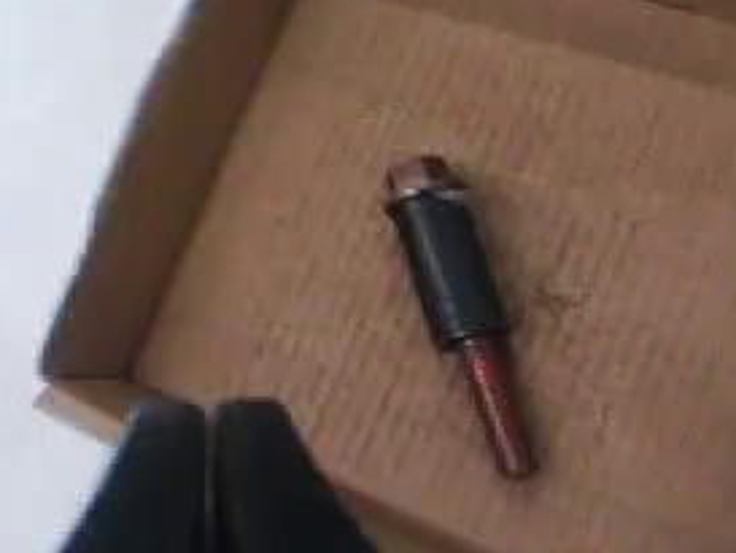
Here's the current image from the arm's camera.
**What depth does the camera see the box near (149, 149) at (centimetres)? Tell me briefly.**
About 31.1 centimetres from the camera.

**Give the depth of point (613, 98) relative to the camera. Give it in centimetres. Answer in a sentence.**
The depth is 31.7 centimetres.

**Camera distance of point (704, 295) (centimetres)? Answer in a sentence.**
The depth is 30.5 centimetres.

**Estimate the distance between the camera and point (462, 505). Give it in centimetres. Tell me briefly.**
Approximately 30.8 centimetres.

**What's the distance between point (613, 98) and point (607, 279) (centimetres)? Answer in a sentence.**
The distance is about 4.3 centimetres.

